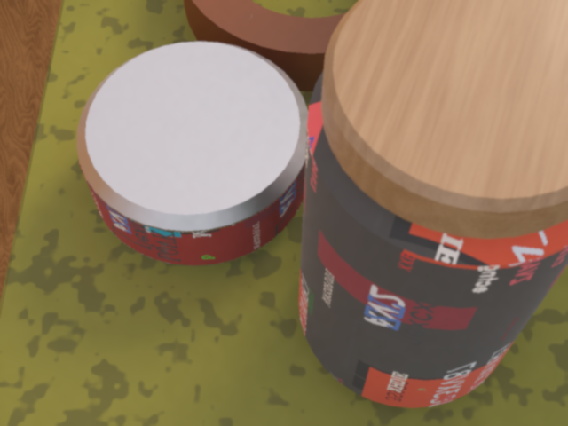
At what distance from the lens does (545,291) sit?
20.3 cm

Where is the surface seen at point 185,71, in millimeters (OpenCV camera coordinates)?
(-37, -53, 296)

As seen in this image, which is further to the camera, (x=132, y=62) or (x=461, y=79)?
(x=132, y=62)

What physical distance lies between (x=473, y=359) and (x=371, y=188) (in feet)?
0.273

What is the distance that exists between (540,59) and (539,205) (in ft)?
0.121

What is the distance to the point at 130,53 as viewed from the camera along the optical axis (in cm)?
34.7

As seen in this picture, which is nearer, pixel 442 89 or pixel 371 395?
pixel 442 89

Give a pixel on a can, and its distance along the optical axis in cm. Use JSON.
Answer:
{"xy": [195, 152], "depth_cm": 27.8}

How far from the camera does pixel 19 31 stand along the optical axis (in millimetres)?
924

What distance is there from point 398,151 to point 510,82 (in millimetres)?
31

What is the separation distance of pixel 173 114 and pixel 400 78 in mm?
132

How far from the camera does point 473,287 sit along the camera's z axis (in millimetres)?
180

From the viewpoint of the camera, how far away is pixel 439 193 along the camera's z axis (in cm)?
15.7

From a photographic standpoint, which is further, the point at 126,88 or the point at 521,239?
the point at 126,88

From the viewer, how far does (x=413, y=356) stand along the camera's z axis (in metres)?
0.221

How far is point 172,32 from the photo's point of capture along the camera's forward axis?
35.3 centimetres

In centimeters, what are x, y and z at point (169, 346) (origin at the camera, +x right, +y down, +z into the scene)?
(-4.0, 4.7, 27.8)

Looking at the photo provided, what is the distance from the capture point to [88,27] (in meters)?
0.354
